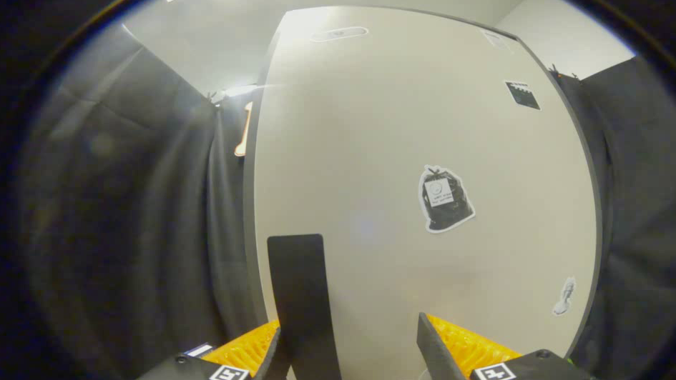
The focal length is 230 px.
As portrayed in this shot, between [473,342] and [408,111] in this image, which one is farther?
[408,111]

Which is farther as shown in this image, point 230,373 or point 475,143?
point 475,143

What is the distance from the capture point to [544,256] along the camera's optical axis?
0.146 m

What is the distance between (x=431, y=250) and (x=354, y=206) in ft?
0.221

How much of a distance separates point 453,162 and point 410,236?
0.077m

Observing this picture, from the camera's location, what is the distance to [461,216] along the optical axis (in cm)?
16.0

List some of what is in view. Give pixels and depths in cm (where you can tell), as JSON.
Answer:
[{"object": "dark upright handle", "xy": [305, 316]}, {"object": "black curtain", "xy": [139, 230]}, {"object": "cabinet door", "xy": [418, 137], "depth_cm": 17.8}]

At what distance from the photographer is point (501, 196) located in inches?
6.42

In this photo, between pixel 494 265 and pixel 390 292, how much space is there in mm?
91

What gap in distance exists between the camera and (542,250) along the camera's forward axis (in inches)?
5.82

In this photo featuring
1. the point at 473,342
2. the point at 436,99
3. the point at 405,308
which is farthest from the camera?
the point at 436,99

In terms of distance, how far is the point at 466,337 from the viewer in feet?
0.273

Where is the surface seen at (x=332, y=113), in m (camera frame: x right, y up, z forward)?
(-0.006, 0.073, 0.186)

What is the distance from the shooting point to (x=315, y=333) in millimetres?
109

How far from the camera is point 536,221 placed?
0.156m

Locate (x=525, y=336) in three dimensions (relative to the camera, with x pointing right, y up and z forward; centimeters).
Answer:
(17.8, -15.4, 12.5)

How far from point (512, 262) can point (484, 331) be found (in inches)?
2.93

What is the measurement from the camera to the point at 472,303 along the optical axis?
0.464 ft
